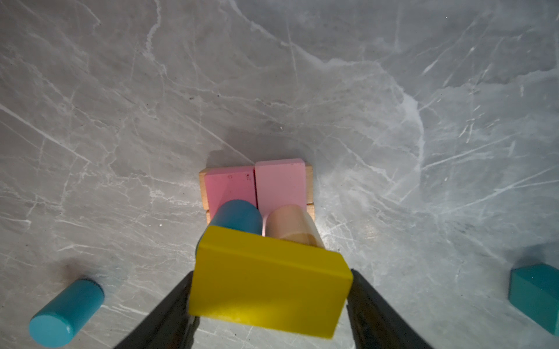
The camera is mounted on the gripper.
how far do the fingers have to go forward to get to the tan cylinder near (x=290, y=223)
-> 0.013m.
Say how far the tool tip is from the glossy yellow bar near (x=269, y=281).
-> 0.024m.
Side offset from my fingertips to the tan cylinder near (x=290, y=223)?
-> 0.010m right.
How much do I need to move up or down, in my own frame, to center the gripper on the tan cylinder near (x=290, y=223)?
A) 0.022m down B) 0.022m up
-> B
